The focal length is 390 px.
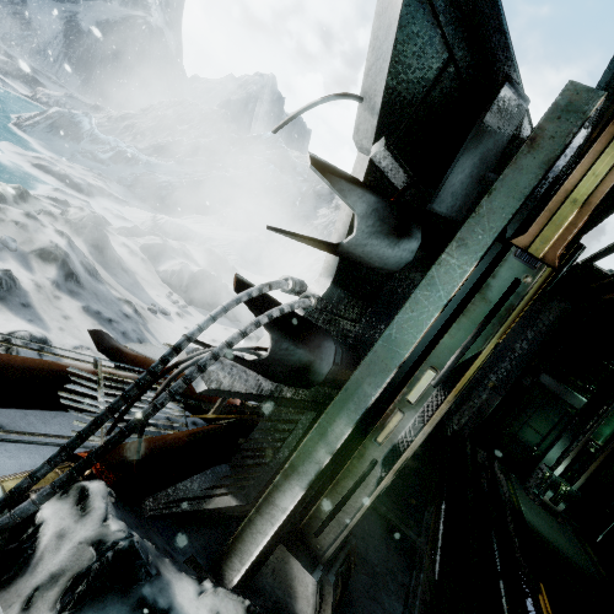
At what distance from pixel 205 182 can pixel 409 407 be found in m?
14.6

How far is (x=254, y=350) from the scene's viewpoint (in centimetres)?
185

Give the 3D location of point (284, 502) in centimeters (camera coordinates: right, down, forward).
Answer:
(-10, 90, 184)

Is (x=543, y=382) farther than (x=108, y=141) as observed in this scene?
No

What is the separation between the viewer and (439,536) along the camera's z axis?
169 inches

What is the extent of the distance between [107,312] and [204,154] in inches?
599

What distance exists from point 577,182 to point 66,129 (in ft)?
51.1

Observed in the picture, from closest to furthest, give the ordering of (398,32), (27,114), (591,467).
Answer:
(398,32) < (591,467) < (27,114)

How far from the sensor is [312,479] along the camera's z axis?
5.87 feet

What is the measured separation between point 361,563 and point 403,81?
9.39ft

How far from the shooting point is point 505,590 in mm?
4416

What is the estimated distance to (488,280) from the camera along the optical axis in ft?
4.76

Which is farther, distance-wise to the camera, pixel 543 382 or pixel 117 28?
pixel 117 28

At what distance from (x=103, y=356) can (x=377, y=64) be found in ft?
9.80

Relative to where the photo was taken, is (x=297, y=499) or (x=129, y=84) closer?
(x=297, y=499)

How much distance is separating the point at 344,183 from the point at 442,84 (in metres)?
0.60

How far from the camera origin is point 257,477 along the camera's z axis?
2407mm

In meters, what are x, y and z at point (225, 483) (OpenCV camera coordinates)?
(-0.49, 1.05, 2.40)

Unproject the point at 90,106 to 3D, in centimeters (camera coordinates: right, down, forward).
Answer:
(-1168, -1087, 2135)

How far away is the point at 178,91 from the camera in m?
45.5

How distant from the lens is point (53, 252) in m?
3.74

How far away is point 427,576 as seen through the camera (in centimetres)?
317

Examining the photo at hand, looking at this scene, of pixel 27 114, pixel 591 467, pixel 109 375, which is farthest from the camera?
pixel 27 114
